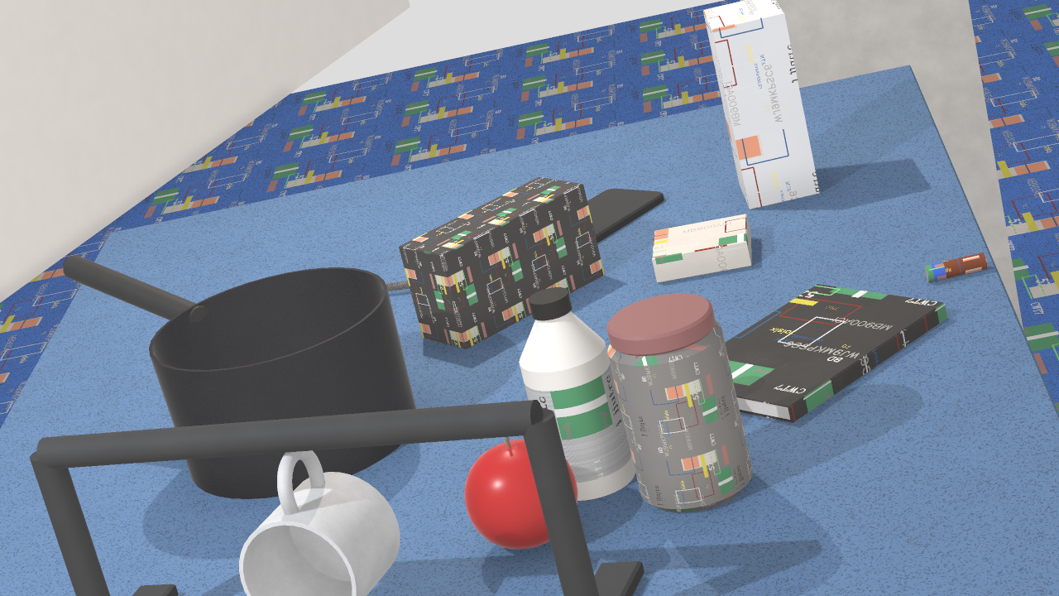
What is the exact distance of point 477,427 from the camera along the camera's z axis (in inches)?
59.67

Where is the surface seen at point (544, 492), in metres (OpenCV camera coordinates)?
(0.010, 0.124, 1.521)

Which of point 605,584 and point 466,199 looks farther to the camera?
point 466,199

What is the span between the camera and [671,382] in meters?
1.661

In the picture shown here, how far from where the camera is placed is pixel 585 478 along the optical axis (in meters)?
1.754

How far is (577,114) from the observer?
5.840 meters

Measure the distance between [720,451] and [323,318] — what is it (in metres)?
0.479

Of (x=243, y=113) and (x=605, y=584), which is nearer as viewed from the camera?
(x=605, y=584)

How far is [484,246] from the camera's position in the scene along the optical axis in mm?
2087

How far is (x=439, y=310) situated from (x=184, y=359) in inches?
9.31

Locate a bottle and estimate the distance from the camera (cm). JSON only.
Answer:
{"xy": [577, 394], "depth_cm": 173.0}

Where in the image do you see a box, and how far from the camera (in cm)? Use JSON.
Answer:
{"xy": [500, 261], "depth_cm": 210.1}

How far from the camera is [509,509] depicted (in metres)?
1.669

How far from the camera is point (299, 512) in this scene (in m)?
1.574

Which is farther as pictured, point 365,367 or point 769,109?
point 769,109

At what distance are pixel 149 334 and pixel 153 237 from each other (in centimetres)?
31.0

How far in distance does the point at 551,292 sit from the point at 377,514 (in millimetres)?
232

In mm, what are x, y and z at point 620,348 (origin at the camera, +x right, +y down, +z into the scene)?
(64, 35, 1671)

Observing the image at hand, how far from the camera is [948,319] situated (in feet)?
6.280
